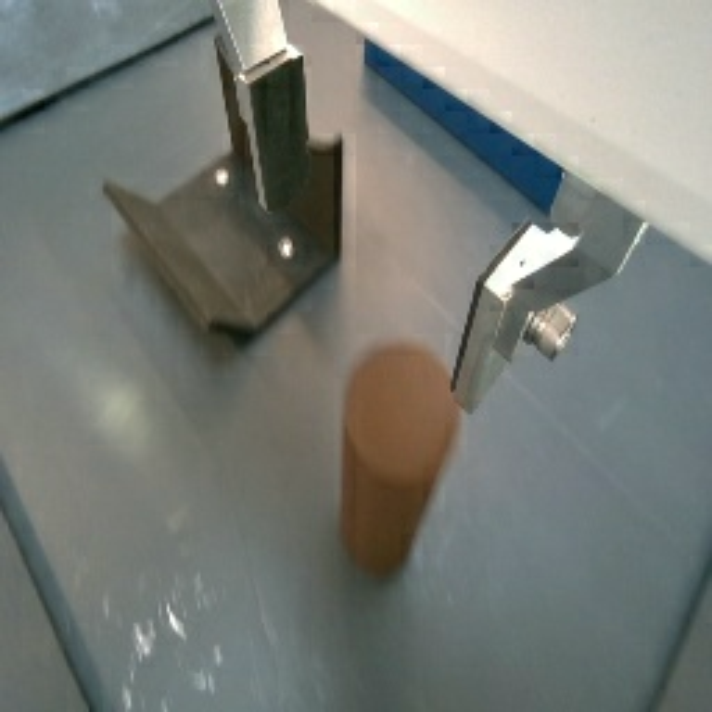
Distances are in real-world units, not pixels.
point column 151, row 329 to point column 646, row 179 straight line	27.8 cm.
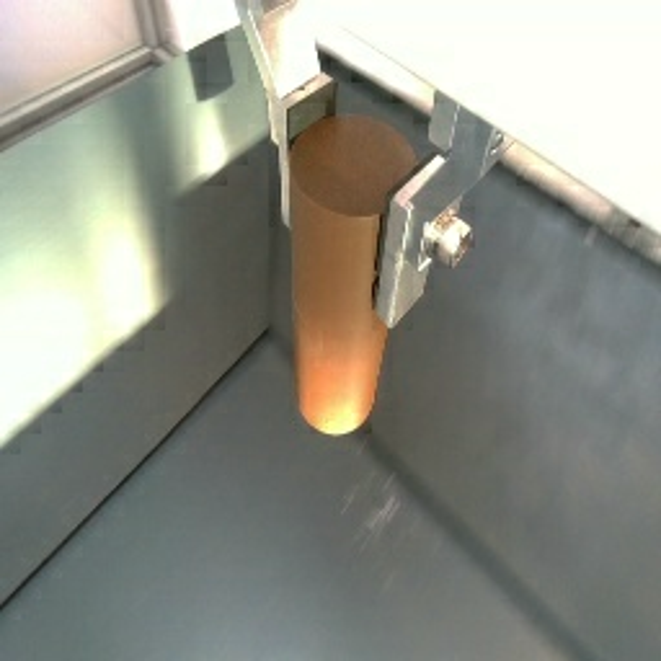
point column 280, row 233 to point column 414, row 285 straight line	29.4 cm.
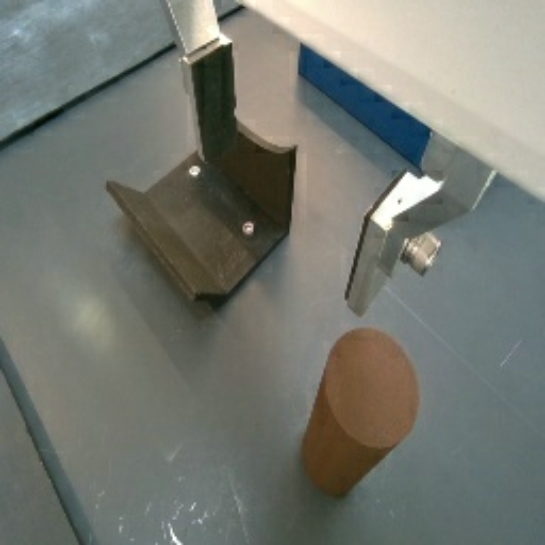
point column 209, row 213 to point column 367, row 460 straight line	21.3 cm.
